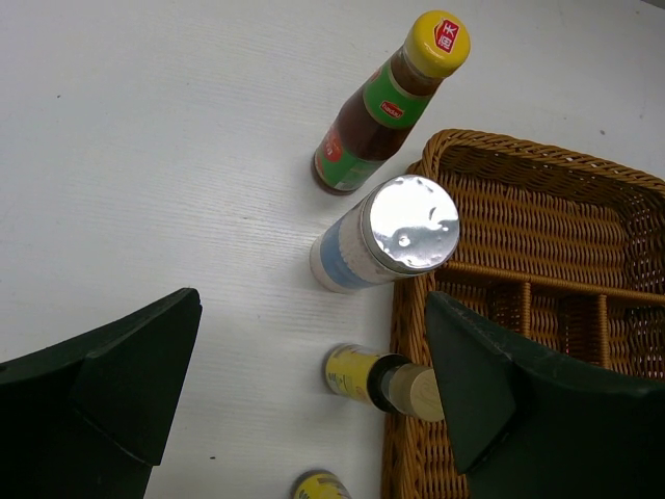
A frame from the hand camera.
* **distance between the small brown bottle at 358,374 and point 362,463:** 12.4 centimeters
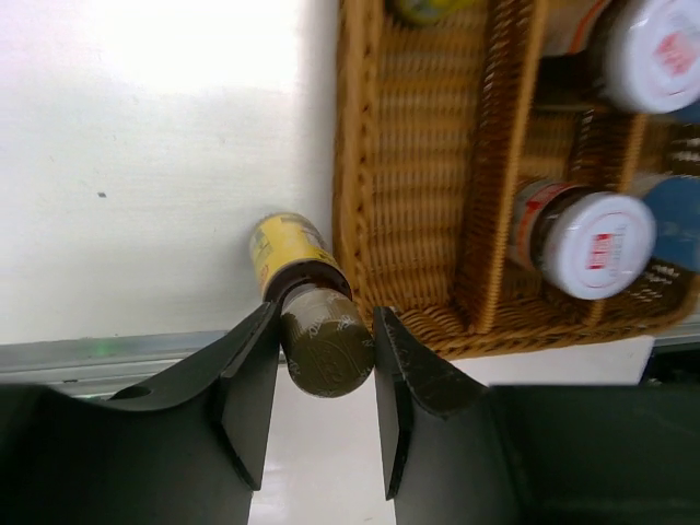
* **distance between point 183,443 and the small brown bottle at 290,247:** 14.0 centimeters
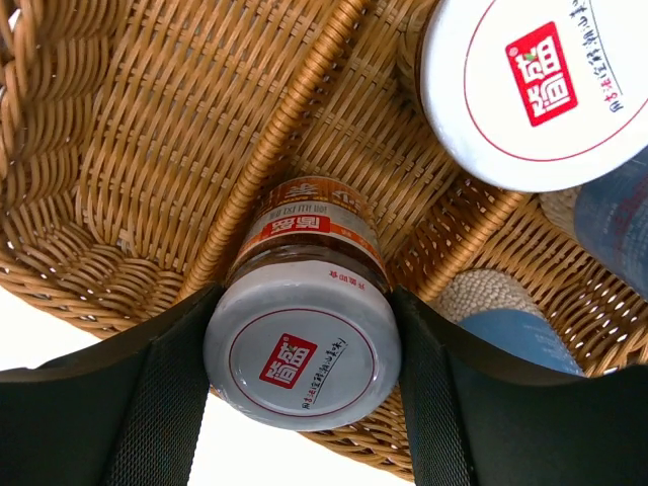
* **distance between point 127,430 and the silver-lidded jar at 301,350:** 4.8 centimeters
